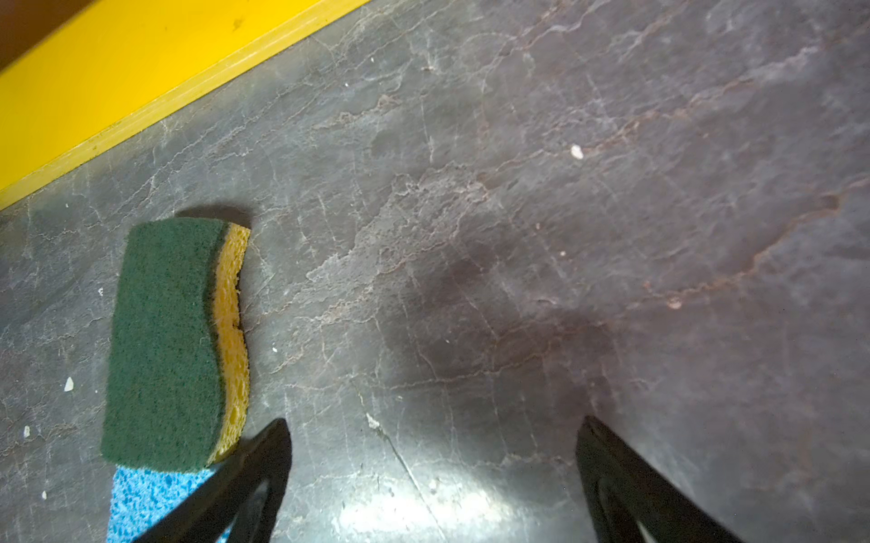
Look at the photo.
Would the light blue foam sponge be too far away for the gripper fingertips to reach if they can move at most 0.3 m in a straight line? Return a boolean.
false
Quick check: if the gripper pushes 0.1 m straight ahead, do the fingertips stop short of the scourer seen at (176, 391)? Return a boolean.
false
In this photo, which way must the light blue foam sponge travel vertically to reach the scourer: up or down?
up
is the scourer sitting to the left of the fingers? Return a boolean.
true
